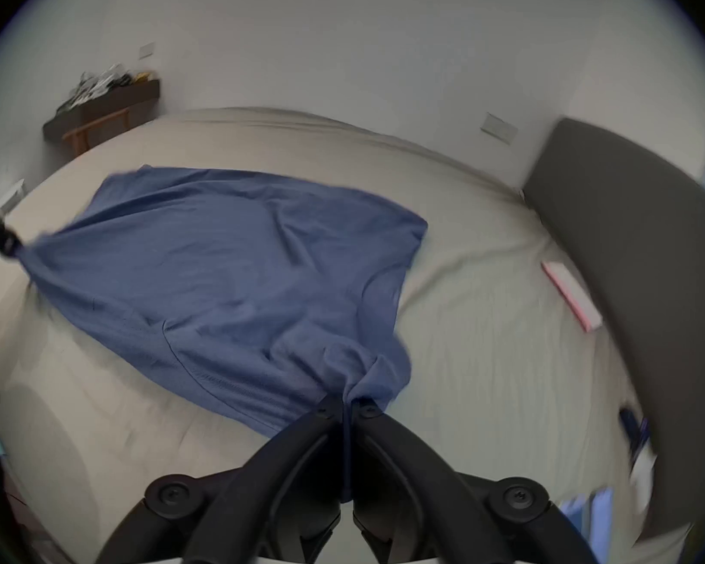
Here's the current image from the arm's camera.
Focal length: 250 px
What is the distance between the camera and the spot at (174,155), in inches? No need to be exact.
Around 18 in.

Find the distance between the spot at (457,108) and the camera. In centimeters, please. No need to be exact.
Around 88 cm.

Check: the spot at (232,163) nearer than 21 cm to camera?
No.

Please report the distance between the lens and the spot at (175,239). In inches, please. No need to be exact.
Around 10 in.

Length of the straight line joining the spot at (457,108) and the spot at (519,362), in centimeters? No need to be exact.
Around 113 cm.

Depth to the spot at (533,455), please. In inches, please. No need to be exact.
Around 7 in.

